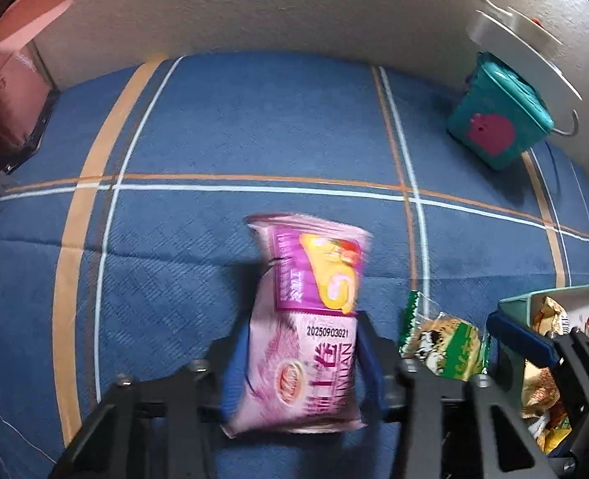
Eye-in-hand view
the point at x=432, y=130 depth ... 18 cm
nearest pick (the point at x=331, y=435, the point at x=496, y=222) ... The point at x=331, y=435
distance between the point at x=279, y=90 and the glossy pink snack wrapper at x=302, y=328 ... 17 cm
